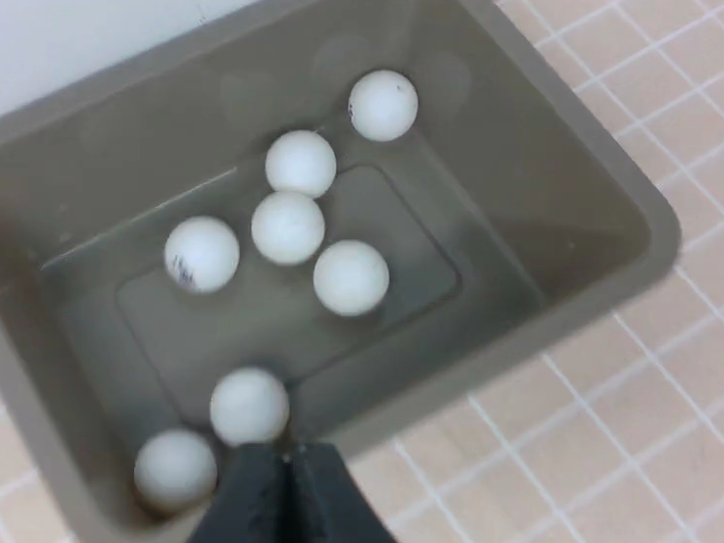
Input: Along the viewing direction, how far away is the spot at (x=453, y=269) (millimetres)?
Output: 515 millimetres
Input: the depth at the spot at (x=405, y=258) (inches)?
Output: 20.3 inches
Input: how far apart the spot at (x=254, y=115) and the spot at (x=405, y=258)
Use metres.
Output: 0.119 metres
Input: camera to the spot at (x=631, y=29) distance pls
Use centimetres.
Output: 61.0 centimetres
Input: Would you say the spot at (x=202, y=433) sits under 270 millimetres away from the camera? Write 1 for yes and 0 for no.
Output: 0
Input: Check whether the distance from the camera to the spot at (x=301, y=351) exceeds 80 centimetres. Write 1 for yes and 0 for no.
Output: 0
